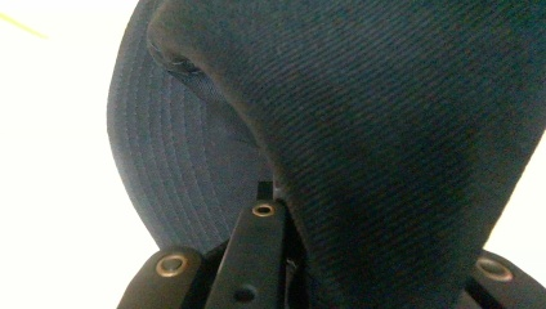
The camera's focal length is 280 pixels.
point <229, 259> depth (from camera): 62 mm.
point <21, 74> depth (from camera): 205 mm.
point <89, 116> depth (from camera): 208 mm.
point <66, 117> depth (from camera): 207 mm.
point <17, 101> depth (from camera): 206 mm.
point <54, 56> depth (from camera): 206 mm.
